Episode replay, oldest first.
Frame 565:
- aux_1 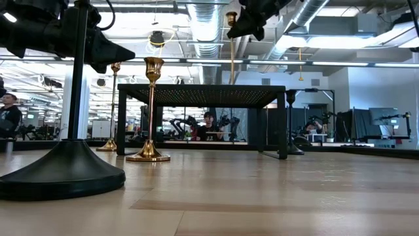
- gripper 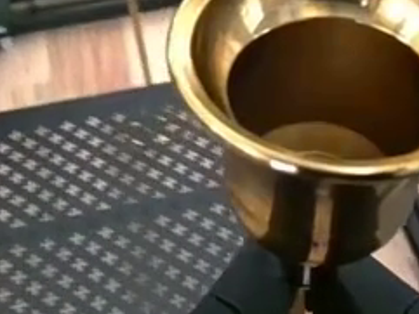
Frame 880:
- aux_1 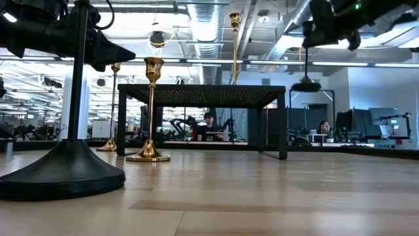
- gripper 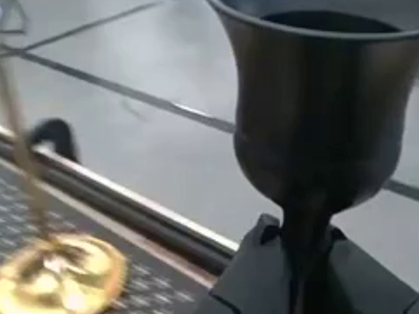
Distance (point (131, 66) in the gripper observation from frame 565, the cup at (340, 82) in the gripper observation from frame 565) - 49 centimetres
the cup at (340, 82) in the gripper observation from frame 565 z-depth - 10 centimetres
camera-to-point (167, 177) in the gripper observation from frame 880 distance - 214 centimetres
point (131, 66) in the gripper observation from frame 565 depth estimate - 57 centimetres
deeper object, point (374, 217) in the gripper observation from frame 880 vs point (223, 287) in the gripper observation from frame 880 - point (374, 217) in the gripper observation from frame 880
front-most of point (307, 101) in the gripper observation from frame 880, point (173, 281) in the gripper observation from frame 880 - point (307, 101) in the gripper observation from frame 880
